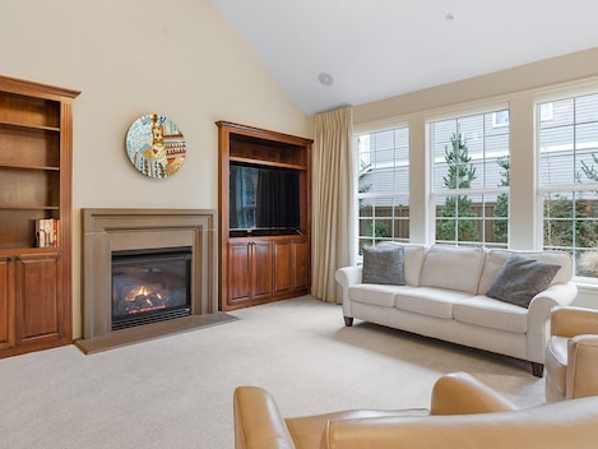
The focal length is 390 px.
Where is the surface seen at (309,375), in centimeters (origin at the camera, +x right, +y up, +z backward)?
(6, -113, -297)

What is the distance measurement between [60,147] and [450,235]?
4.27 metres

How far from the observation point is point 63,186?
3.41 metres

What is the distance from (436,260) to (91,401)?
134 inches

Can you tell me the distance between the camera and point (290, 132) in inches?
220

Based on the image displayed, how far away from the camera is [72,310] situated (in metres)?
3.54

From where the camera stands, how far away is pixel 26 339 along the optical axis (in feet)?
10.6

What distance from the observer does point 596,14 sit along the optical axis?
134 inches

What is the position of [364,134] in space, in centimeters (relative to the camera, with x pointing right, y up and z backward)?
(88, 126, -545)

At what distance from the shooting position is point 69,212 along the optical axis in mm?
3464

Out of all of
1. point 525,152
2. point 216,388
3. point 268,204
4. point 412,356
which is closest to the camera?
point 216,388

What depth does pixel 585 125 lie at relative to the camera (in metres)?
3.87

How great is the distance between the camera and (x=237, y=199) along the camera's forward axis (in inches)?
196

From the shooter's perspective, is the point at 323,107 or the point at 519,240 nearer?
the point at 519,240

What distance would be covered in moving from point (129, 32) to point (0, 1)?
113 centimetres

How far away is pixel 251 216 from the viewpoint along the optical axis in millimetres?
5164

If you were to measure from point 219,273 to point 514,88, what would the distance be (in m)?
3.81

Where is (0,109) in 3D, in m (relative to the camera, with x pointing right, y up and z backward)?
(-2.66, 1.03, -3.22)

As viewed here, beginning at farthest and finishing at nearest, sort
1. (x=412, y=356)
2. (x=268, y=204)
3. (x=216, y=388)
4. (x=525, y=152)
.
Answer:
1. (x=268, y=204)
2. (x=525, y=152)
3. (x=412, y=356)
4. (x=216, y=388)

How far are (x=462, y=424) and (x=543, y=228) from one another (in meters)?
4.08

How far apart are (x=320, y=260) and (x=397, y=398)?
10.1 feet

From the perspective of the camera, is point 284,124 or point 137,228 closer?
point 137,228

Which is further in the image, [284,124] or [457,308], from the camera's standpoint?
[284,124]
